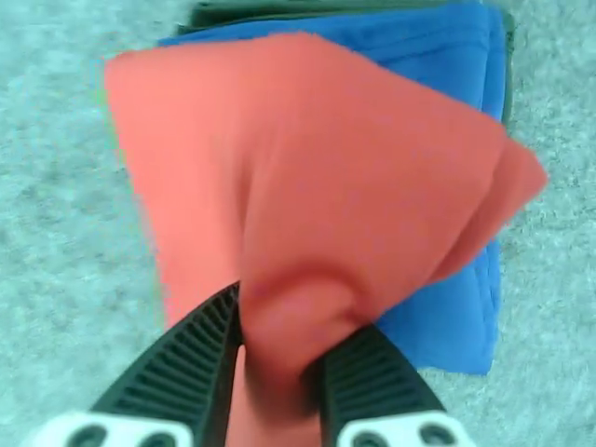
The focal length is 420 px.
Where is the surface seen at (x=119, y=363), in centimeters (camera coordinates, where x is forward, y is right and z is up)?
(24.2, -10.8, -8.0)

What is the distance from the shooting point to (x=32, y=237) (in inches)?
9.01

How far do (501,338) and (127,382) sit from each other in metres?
0.222

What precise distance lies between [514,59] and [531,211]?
8.2cm

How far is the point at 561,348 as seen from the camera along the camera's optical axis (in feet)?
0.813

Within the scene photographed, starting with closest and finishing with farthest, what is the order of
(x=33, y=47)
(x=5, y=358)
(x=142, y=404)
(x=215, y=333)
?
(x=142, y=404) → (x=215, y=333) → (x=33, y=47) → (x=5, y=358)

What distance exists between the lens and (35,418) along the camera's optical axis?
247 mm

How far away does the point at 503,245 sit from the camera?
0.775ft

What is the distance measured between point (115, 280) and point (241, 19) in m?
0.153

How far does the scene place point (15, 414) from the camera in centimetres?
24.6

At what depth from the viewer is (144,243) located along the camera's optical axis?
0.230m

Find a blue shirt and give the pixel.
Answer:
[455,317]

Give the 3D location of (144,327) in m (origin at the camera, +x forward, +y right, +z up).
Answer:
(0.239, -0.092, -0.059)

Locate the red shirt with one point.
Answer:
(306, 177)

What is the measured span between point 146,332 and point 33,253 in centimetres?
7.5

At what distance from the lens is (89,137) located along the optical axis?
0.724 feet

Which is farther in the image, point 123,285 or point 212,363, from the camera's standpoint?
point 123,285

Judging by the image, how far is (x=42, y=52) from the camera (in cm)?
21.4
